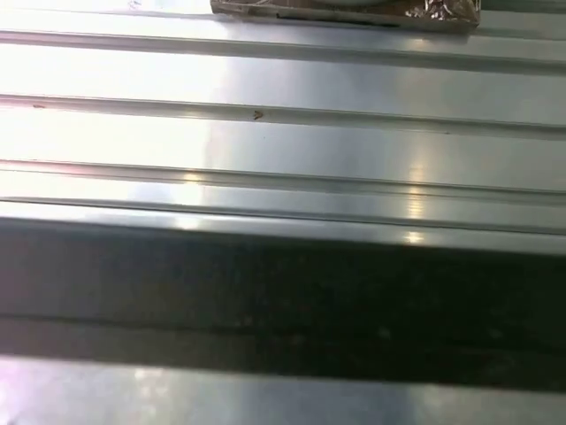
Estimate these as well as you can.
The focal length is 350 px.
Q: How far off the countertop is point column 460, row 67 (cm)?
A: 0
